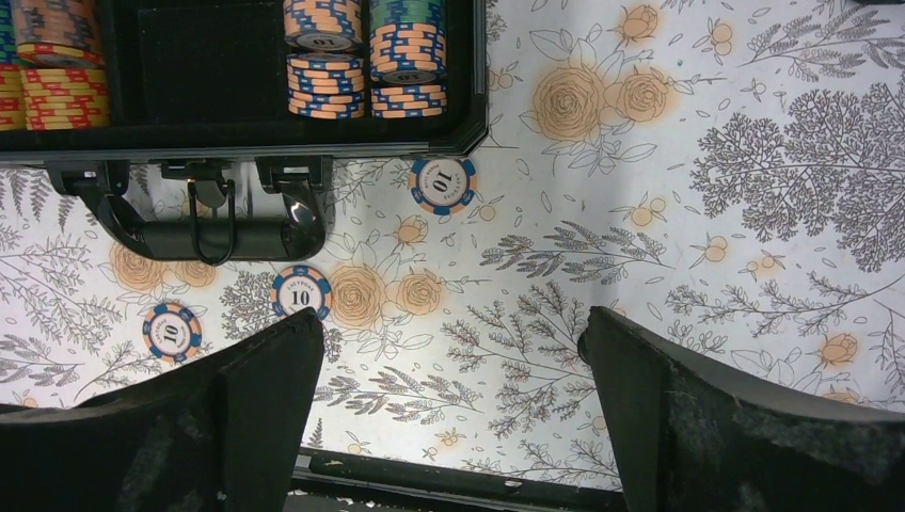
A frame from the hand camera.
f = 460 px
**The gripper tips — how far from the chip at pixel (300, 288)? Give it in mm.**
170 millimeters

